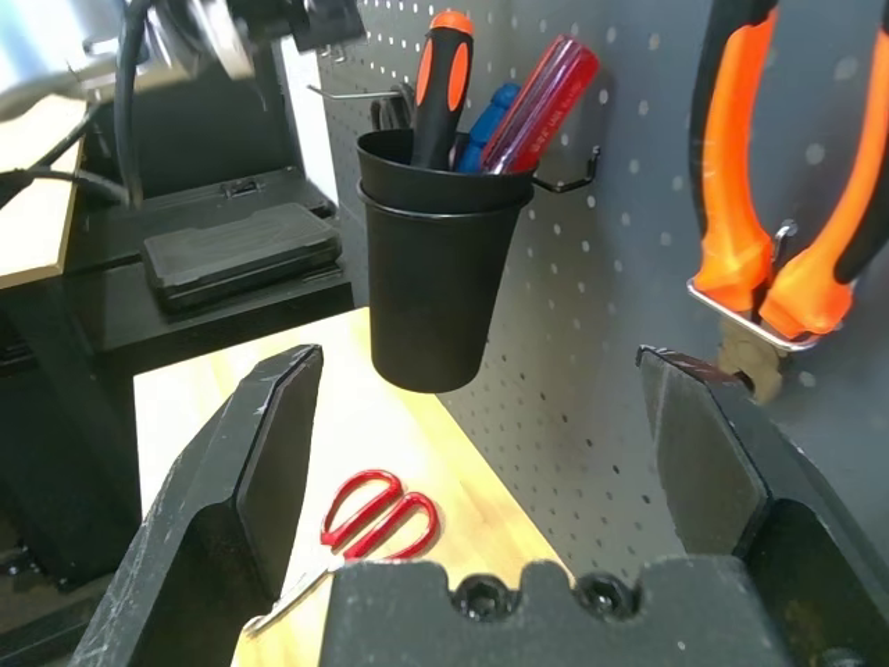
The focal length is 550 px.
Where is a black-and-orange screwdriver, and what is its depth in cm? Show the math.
Position in the image: (436, 82)
Edges: (417, 86), (465, 94)
Apparent span = sqrt((465 - 417)^2 + (94 - 86)^2) = 49 px
Physical span: about 2.3 cm
Depth = focal length * physical span / apparent span = 550 * 2.3 / 49 = 25.8 cm
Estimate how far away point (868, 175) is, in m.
0.128
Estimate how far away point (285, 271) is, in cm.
100.3
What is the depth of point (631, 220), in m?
0.252
